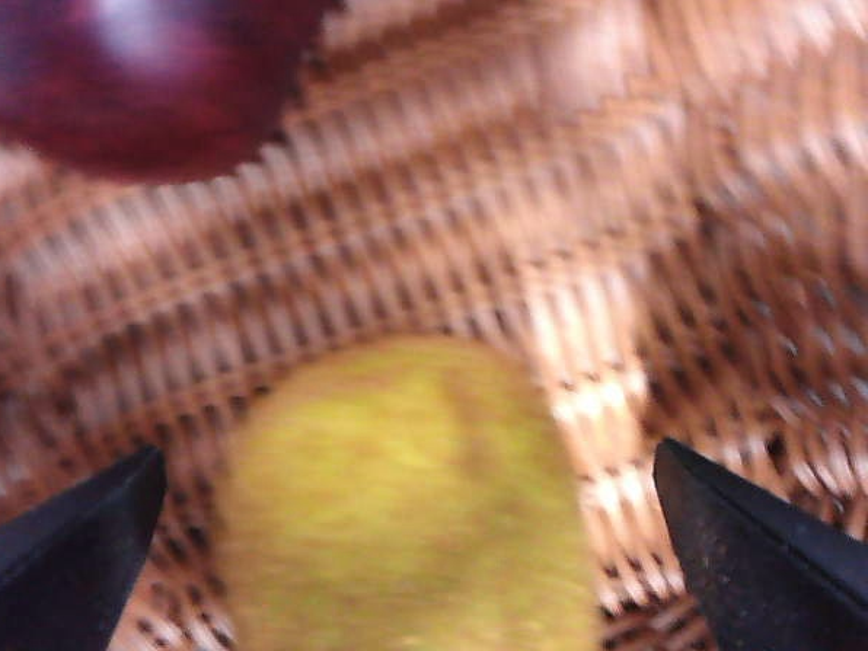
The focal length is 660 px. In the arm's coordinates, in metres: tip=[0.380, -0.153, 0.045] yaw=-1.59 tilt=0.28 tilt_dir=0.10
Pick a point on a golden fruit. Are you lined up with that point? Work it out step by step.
Golden fruit: pixel (409, 498)
Going straight down, the gripper lands at: (418, 460)
Error right in the picture ≈ 0.000 m
Error up in the picture ≈ 0.007 m (measured in the arm's xy plane; from this camera angle, the point appears below the landing spot)
Picture right, in the arm's axes = (cos(yaw), sin(yaw)) = (cos(-1.59), sin(-1.59)) = (-0.019, -1.000)
Picture up, in the arm's axes = (-sin(yaw), cos(yaw)) = (1.000, -0.019)
Move = error right × picture right + error up × picture up = 0.000 × (-0.019, -1.000) + 0.007 × (1.000, -0.019) = (0.007, 0.000) m
Goal = tip + move = (0.380, -0.153) + (0.007, 0.000) = (0.387, -0.153) m
Distance to move = √(0.007² + 0.000²) = 0.007 m
Lined up (within 0.02 m)? 0.007 < 0.02, so yes
